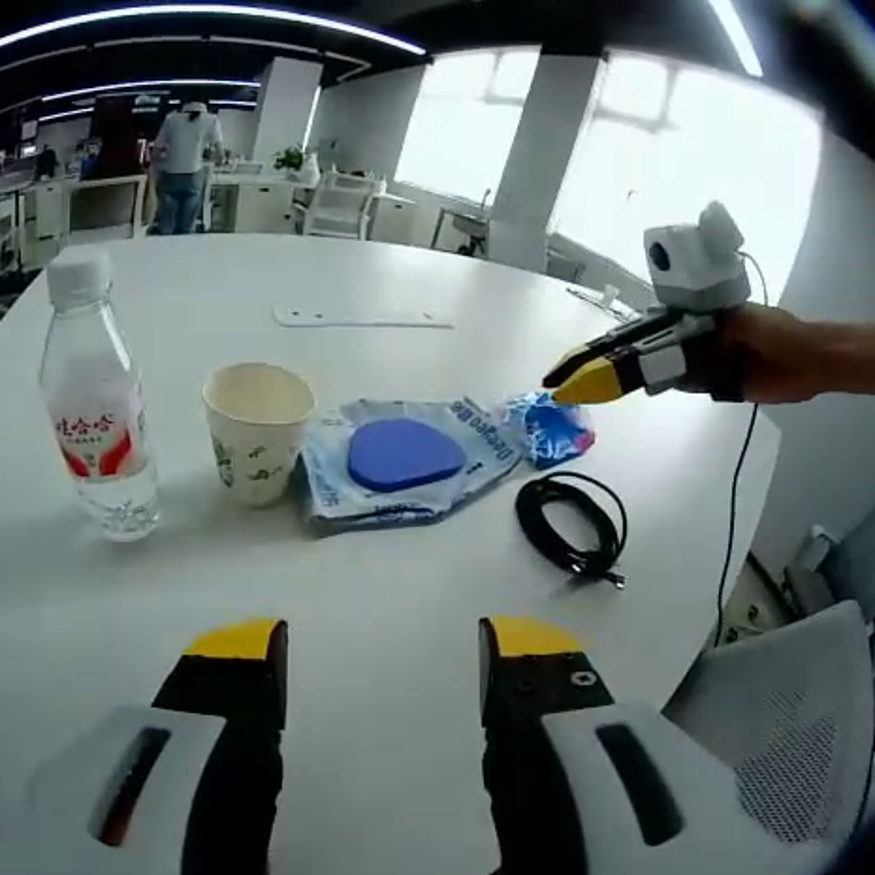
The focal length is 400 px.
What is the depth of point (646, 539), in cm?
33.7
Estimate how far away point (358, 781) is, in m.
0.15
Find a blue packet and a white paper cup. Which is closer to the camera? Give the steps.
Blue packet: at (554, 433), depth ≈ 42.6 cm
White paper cup: at (256, 403), depth ≈ 26.2 cm
Depths: 26.2 < 42.6
Closer to the camera: white paper cup
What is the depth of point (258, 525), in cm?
25.6
